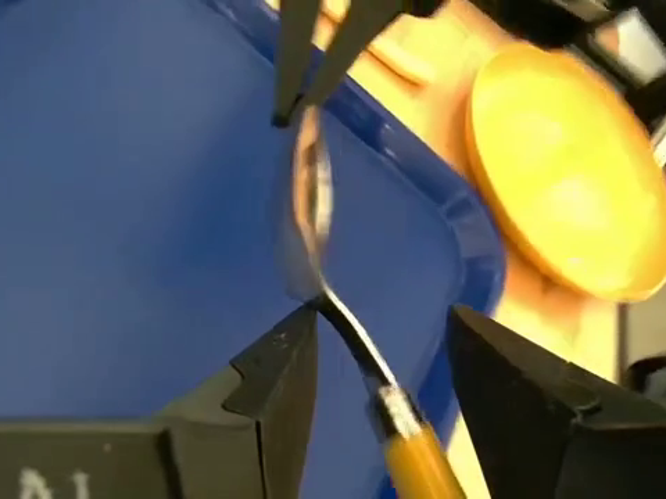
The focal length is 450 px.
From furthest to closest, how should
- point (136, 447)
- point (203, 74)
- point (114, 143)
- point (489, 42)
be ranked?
point (489, 42)
point (203, 74)
point (114, 143)
point (136, 447)

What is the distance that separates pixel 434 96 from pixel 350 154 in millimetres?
116

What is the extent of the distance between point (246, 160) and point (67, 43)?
0.12m

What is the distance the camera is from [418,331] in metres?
0.29

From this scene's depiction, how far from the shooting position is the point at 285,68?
13.2 centimetres

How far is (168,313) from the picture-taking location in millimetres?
229

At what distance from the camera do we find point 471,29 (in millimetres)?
431

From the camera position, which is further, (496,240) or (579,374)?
(496,240)

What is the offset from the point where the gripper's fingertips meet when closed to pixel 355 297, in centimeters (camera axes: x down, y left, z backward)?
(1.0, -0.2, -17.0)

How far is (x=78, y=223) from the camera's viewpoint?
0.736ft

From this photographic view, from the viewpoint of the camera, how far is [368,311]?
27.9 centimetres

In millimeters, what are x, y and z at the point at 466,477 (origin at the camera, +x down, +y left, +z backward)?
(139, -82, -270)

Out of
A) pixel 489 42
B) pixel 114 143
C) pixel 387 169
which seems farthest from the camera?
pixel 489 42

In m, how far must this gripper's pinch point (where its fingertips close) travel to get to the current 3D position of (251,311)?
0.15

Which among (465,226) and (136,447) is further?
(465,226)

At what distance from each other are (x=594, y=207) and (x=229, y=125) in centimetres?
34.6

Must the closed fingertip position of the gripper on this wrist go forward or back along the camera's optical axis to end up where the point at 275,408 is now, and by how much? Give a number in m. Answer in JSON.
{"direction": "back", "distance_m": 0.046}

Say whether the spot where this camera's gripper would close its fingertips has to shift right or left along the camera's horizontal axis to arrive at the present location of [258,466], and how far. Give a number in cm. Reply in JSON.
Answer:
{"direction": "left", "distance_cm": 2.2}

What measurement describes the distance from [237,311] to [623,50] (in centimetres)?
55.0

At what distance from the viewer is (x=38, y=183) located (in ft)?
0.73

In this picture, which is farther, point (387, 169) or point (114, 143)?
point (387, 169)

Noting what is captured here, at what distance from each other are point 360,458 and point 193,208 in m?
0.17

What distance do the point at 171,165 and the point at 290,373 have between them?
212mm

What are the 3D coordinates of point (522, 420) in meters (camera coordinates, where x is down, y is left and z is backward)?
(0.027, -0.030, -0.070)

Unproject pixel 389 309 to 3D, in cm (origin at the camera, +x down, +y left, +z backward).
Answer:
(3.9, -3.6, -28.6)

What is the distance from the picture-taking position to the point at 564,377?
0.223 ft

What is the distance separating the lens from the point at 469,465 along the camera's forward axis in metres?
0.27
